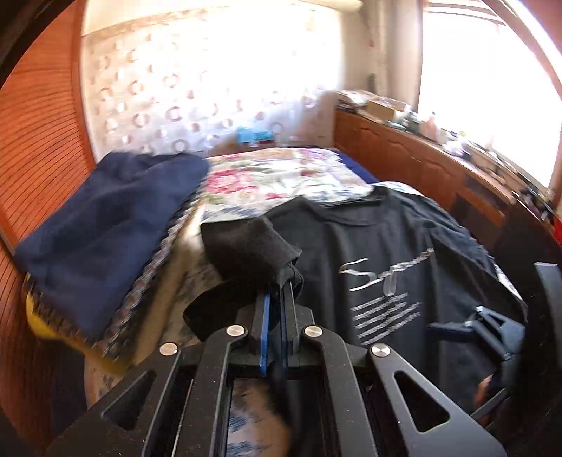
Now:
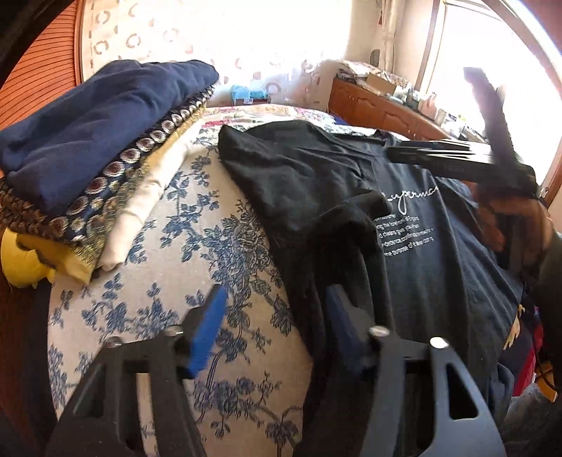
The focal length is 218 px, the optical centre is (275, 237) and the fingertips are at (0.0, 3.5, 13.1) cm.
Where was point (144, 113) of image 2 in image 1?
[144, 242]
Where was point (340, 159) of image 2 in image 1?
[330, 240]
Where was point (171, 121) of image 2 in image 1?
[167, 238]
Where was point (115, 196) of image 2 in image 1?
[136, 319]
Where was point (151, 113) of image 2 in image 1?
[149, 239]
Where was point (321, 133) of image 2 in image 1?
[314, 210]
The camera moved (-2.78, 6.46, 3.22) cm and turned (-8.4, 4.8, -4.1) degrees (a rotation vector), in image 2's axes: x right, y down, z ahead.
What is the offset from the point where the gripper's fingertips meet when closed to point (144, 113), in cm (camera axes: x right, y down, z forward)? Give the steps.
Same point in image 1: (144, 242)
Lens distortion: too large to triangulate
Depth ≈ 12.2 cm
Right of the camera ≈ -9.9 cm
Down from the camera ≈ -9.4 cm
Offset = (right, down, depth) − fingertips = (-9.9, -9.4, 12.2) − (0.0, 3.5, 13.1) = (-9.9, -12.9, -0.9) cm
Between the fingers? no
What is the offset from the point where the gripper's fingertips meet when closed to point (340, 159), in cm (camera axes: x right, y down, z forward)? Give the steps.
Same point in image 1: (330, 240)
Lens distortion: too large to triangulate
Depth ≈ 23.8 cm
Right of the camera ≈ 7.7 cm
Down from the camera ≈ -9.2 cm
Offset = (right, down, depth) − fingertips = (7.7, -9.2, 23.8) − (0.0, 3.5, 13.1) = (7.7, -12.7, 10.7) cm
Between the fingers? no
